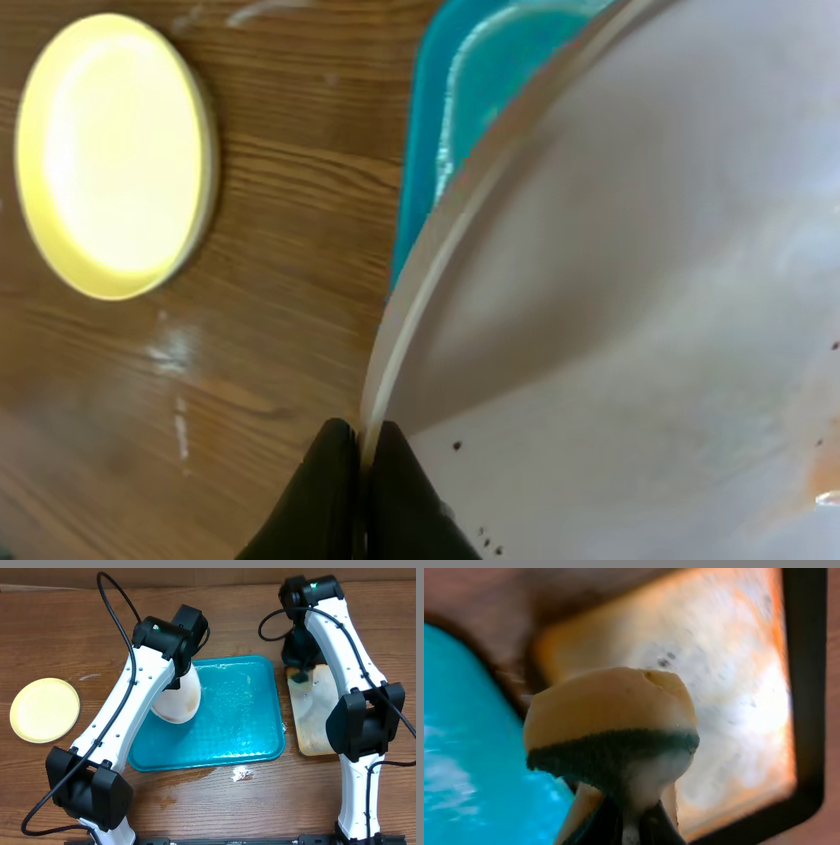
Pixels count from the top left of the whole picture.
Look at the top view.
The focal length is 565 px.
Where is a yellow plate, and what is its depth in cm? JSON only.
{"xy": [118, 156], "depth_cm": 39.1}
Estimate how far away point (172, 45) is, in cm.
34.1
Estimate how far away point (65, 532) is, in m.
0.480
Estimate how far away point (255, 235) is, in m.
0.347
